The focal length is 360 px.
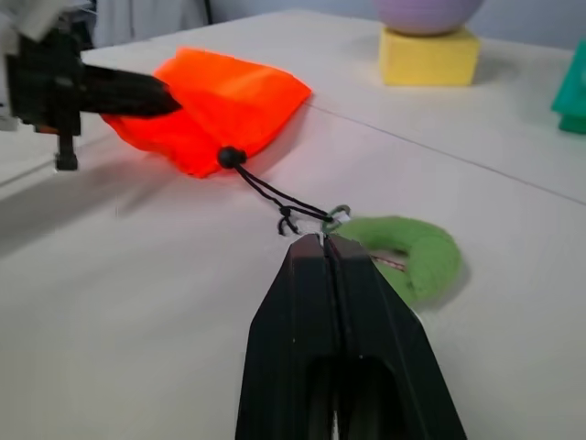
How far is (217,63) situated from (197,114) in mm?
110

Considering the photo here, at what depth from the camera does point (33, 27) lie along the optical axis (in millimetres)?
200

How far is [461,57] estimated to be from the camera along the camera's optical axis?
406 millimetres

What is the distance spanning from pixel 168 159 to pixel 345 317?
27.9 cm

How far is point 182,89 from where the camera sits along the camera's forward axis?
290 mm

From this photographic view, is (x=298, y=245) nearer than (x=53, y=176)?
Yes

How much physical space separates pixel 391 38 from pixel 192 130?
0.869 feet

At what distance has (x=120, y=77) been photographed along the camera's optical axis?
0.250m

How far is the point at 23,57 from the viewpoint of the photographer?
0.207 m

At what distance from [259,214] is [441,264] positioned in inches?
4.64

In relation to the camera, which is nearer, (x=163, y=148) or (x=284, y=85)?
(x=163, y=148)

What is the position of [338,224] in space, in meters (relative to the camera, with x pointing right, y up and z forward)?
(0.031, -0.002, 0.228)

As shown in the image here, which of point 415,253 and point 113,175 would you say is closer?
point 415,253

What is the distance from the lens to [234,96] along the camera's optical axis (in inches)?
12.86

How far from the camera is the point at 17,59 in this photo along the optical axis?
20.6cm

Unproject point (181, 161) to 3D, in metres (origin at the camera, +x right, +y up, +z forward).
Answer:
(-0.082, 0.045, 0.278)

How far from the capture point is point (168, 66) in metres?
0.344
